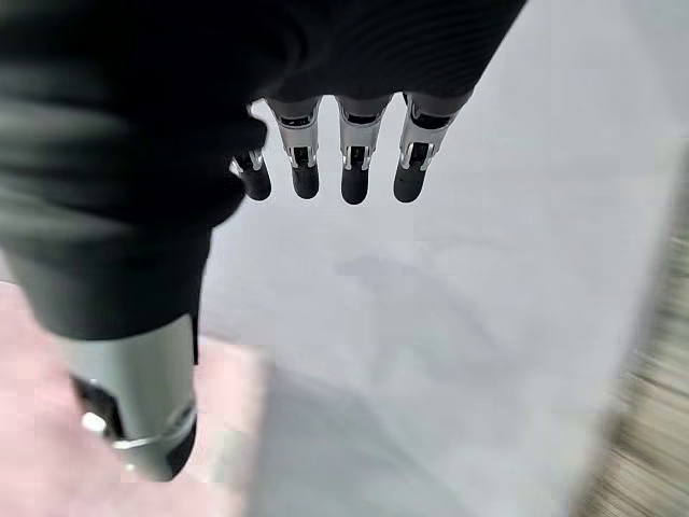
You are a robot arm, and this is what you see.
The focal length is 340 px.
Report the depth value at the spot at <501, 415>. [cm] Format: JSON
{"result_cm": 40.9}

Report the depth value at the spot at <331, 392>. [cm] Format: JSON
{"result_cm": 31.3}

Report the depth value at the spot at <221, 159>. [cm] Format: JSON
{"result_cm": 6.4}

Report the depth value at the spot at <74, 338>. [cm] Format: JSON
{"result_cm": 6.2}

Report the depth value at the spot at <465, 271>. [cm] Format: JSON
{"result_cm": 35.2}

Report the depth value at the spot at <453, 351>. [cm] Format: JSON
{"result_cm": 36.4}

